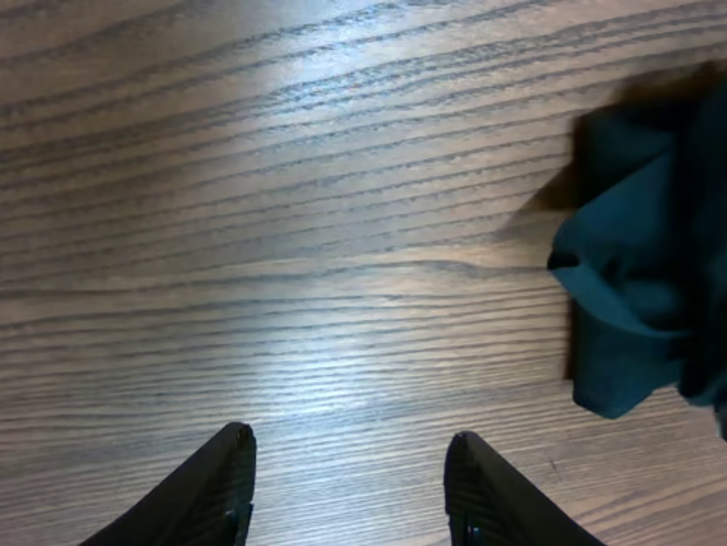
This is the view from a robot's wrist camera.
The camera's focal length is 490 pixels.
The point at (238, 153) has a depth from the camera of 165 mm.
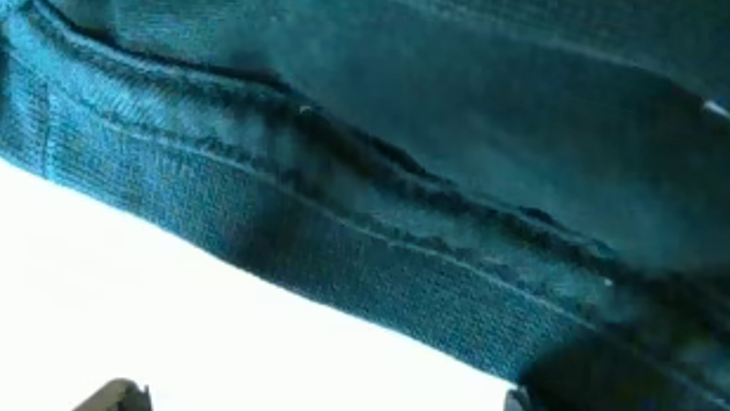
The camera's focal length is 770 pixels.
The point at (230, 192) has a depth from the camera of 98 mm.
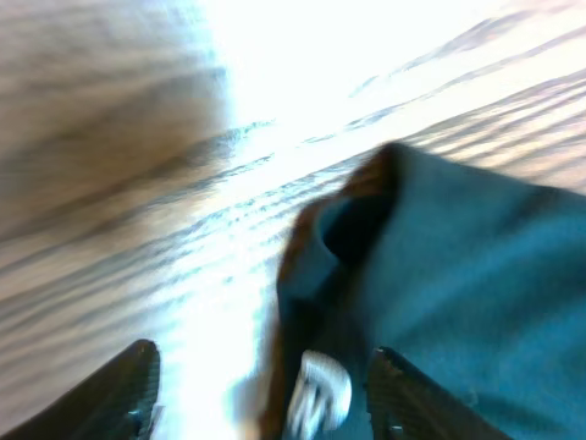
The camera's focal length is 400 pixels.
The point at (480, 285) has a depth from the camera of 136 mm.
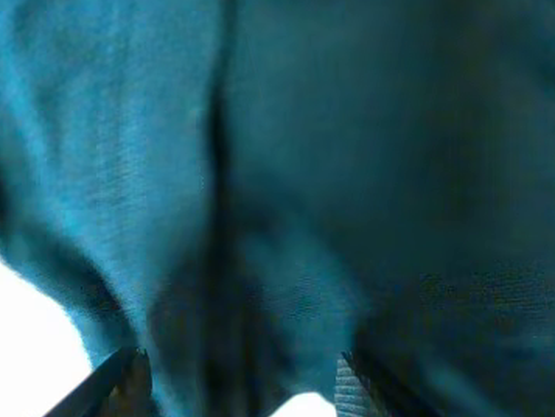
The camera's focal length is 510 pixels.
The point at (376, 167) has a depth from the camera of 125 mm.
